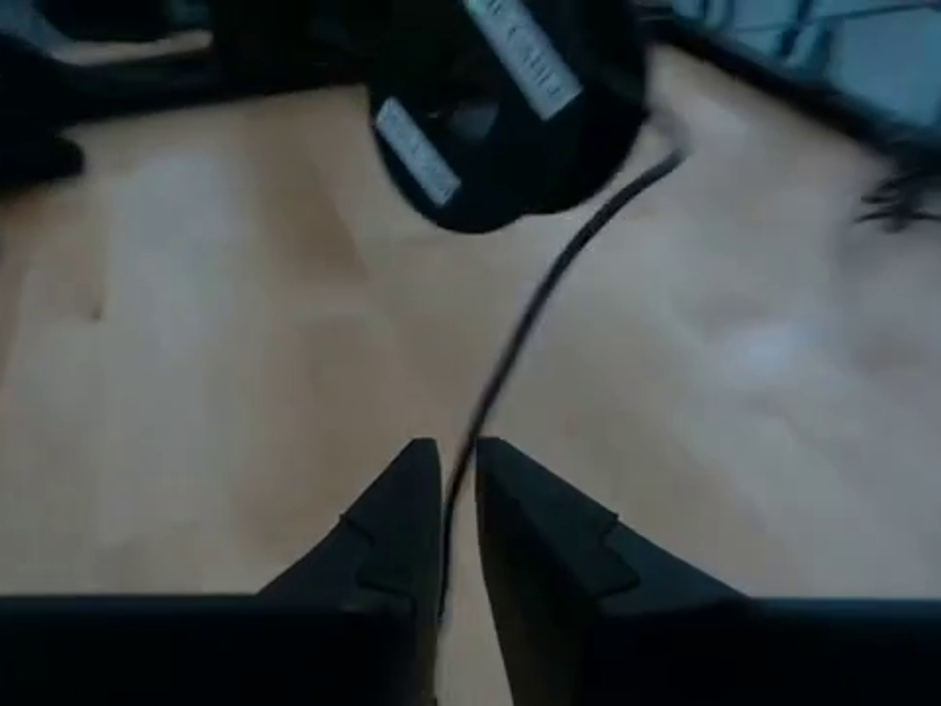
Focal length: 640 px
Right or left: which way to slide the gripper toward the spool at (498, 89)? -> Right.
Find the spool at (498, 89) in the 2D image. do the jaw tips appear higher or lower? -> Lower.
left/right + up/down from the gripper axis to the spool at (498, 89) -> 0.012 m to the right, 0.062 m up.
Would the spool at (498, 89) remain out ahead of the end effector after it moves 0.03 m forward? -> Yes.
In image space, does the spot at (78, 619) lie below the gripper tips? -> Yes.
